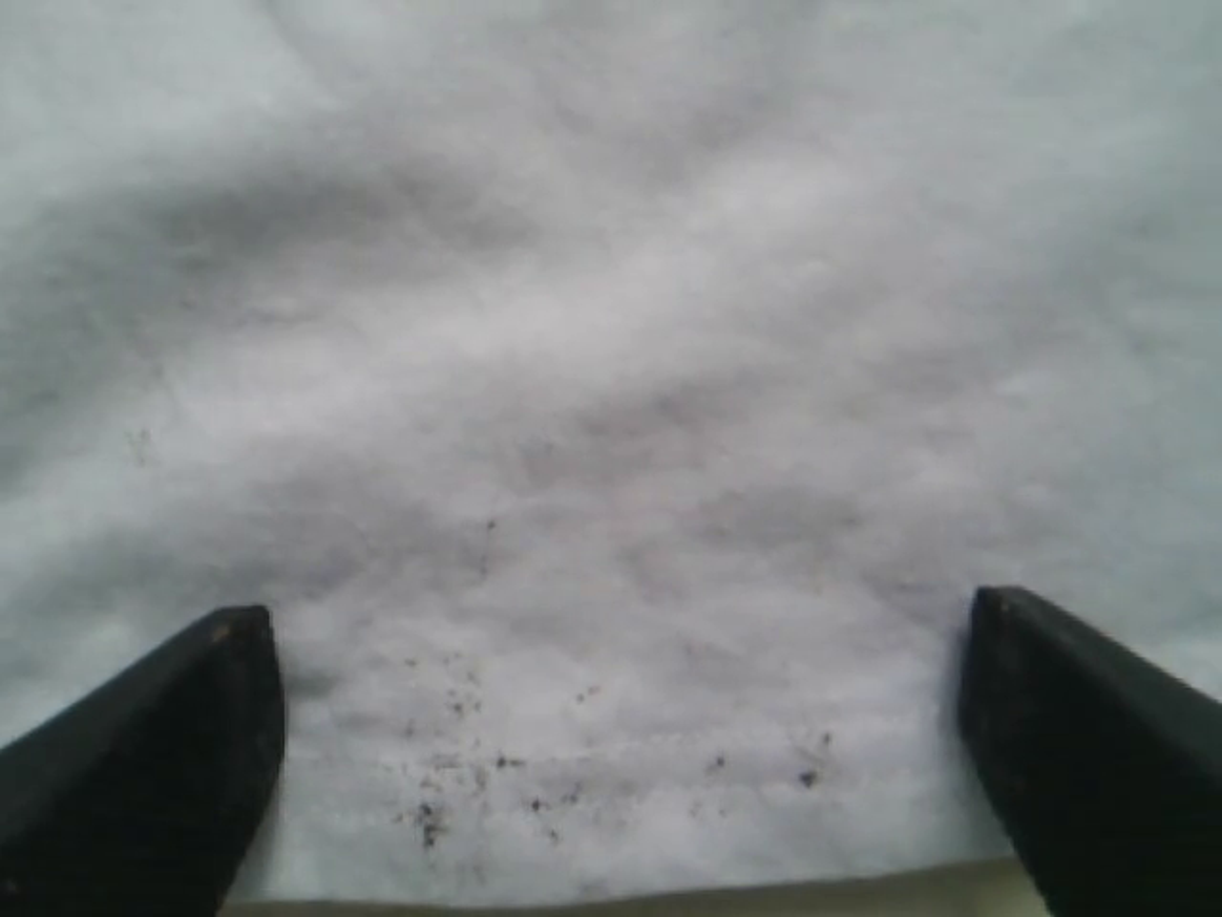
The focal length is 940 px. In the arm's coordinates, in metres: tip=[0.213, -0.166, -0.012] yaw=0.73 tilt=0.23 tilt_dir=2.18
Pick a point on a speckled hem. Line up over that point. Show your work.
Speckled hem: pixel (573, 786)
Spot straight below the gripper: (619, 654)
Offset right in the picture ~ -0.006 m
Offset up in the picture ~ -0.017 m
Picture right, in the arm's axes = (cos(yaw), sin(yaw)) = (cos(0.73), sin(0.73)) = (0.745, 0.667)
Picture up, in the arm's axes = (-sin(yaw), cos(yaw)) = (-0.667, 0.745)
Move = offset right * picture right + offset up * picture up = -0.006 * (0.745, 0.667) + (-0.017) * (-0.667, 0.745) = (0.007, -0.017) m
Goal = tip + move = (0.213, -0.166) + (0.007, -0.017) = (0.220, -0.183) m
Distance to move = sqrt(0.007**2 + (-0.017)**2) = 0.018 m
Already lined up (within 0.02 m)? 0.018 < 0.02, so yes
